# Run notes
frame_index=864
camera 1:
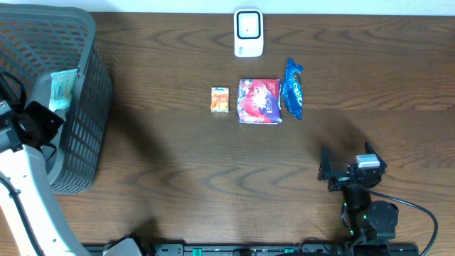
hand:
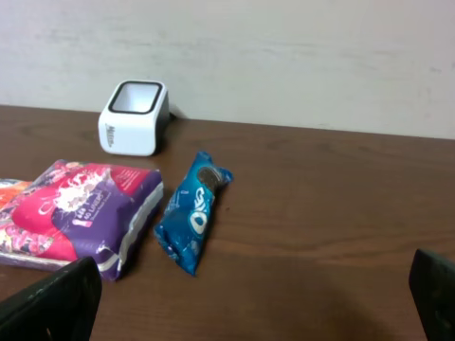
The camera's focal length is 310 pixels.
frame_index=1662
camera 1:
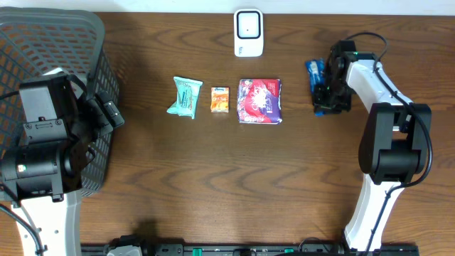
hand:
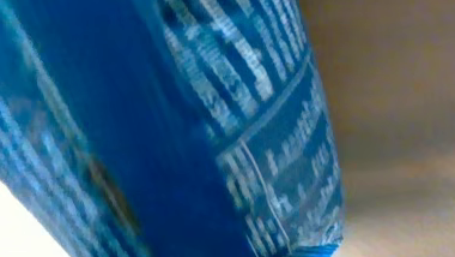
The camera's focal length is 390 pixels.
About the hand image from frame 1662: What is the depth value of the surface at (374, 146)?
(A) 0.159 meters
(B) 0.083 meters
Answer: (B) 0.083 meters
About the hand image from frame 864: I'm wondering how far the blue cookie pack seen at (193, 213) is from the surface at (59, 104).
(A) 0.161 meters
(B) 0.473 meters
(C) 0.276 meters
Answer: (B) 0.473 meters
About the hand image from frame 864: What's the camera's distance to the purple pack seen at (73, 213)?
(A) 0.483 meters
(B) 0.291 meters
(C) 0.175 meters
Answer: (B) 0.291 meters
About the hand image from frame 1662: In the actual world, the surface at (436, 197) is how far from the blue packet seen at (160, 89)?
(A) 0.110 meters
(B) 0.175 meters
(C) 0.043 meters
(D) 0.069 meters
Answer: (D) 0.069 meters
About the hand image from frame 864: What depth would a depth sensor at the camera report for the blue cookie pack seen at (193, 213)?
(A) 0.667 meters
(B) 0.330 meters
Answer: (B) 0.330 meters
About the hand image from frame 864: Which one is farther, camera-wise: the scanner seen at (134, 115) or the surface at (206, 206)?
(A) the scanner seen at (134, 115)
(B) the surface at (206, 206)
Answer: (A) the scanner seen at (134, 115)
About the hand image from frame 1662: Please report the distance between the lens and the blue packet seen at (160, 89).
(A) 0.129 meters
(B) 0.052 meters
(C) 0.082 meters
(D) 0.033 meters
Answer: (B) 0.052 meters
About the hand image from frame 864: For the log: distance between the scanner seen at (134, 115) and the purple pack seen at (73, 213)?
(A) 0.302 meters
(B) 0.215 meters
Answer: (B) 0.215 meters
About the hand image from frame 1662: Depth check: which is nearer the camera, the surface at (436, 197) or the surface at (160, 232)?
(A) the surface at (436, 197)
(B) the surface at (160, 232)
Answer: (B) the surface at (160, 232)
